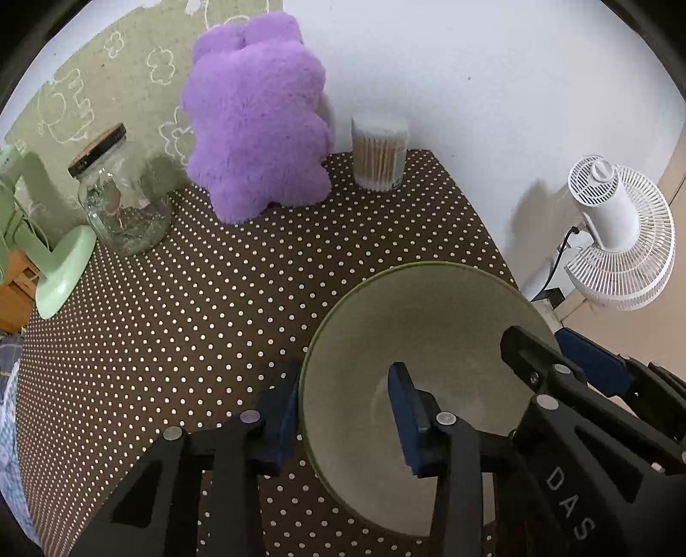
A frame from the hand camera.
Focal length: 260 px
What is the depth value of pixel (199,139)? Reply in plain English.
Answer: Depth: 18.0cm.
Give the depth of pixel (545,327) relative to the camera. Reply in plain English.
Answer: I'd say 10.5cm.
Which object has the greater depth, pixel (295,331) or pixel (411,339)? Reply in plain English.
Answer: That would be pixel (295,331).
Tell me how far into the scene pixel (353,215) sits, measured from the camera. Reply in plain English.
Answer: 24.0cm or so.
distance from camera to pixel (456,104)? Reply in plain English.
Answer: The depth is 26.2cm.
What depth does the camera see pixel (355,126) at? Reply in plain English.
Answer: Estimated at 21.1cm.
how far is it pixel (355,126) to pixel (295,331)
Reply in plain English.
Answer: I'd say 19.3cm.
